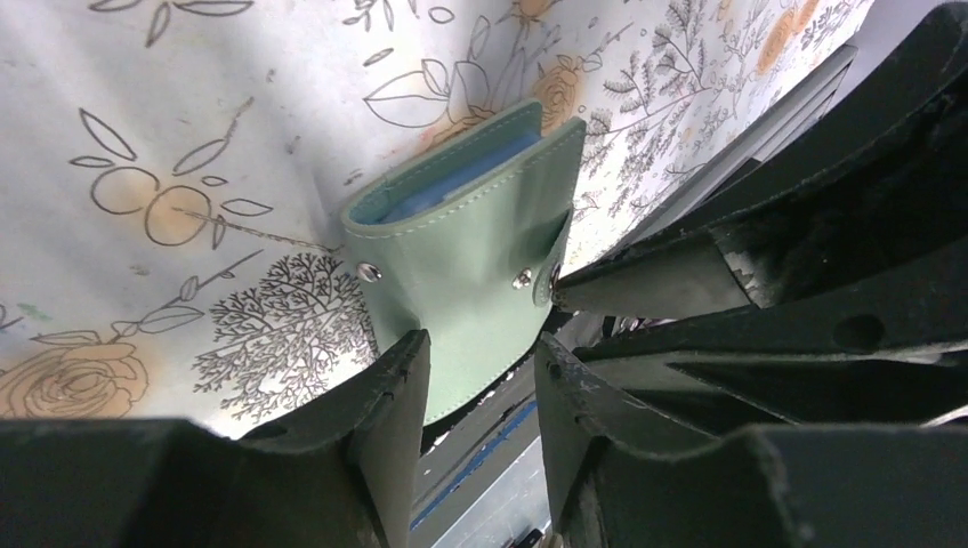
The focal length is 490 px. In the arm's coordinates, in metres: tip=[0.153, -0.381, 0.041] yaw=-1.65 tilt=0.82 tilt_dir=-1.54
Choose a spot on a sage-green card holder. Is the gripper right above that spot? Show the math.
Sage-green card holder: pixel (458, 265)
Where the gripper would land: (458, 325)
Offset right in the image ~ -0.001 m
Offset up in the image ~ 0.029 m
Image right, in the arm's axes = (cos(yaw), sin(yaw)) = (cos(-1.65), sin(-1.65)) = (-0.079, -0.997)
Image up, in the arm's axes = (-sin(yaw), cos(yaw)) = (0.997, -0.079)
Move = offset right * image right + offset up * image up = -0.001 * (-0.079, -0.997) + 0.029 * (0.997, -0.079) = (0.029, -0.001) m
Goal = tip + move = (0.153, -0.381) + (0.029, -0.001) = (0.182, -0.382) m
Length of the move = sqrt(0.029**2 + (-0.001)**2) = 0.029 m
Lined up (within 0.02 m)? 0.029 >= 0.02, so no
